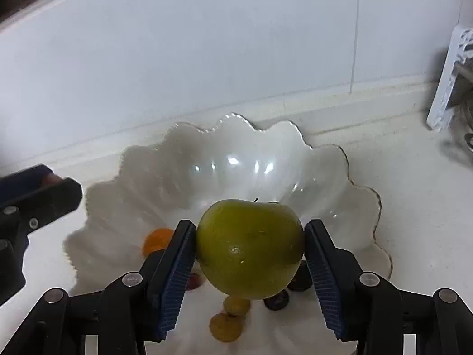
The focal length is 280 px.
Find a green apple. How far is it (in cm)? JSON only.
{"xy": [249, 247], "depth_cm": 10.1}
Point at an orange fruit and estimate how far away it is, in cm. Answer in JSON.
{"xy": [159, 238], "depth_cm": 24.2}
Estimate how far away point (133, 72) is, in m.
0.28
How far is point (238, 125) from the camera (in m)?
0.31
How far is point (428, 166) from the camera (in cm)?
31.5
